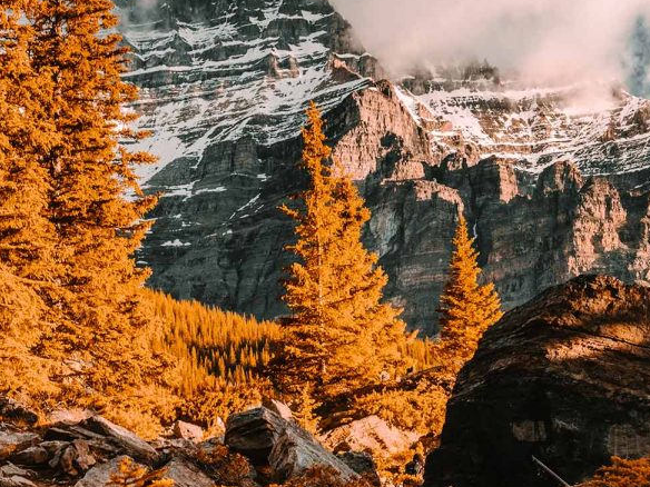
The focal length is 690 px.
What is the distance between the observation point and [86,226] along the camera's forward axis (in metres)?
19.7

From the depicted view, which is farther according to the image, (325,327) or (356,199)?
(356,199)

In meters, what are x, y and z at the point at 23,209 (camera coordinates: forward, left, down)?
(11.84, 5.02, -0.58)

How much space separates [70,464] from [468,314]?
1130 inches

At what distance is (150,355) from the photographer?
68.4 ft

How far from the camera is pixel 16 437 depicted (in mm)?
15655

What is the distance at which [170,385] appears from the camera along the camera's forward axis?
72.3 feet

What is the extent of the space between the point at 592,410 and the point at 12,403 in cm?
1368

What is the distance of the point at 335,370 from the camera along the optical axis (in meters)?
27.7

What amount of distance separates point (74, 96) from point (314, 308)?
12.4 meters

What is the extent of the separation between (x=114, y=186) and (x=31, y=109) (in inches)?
272

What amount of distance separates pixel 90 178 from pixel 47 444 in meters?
7.78

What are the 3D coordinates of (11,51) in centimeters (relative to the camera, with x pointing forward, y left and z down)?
(989, 440, -272)

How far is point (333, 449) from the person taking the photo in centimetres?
2043

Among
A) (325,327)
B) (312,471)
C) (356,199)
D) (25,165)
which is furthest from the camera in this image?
(356,199)

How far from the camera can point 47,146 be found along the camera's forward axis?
39.3 feet

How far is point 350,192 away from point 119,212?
14875 mm

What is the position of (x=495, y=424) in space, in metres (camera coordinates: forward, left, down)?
(14.17, -3.54, 3.71)

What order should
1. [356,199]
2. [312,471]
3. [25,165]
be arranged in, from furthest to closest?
[356,199]
[25,165]
[312,471]

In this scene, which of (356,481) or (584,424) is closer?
(356,481)

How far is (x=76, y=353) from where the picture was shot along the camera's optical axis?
19113 mm

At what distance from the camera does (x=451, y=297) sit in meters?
40.2

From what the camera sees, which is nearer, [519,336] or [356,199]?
[519,336]
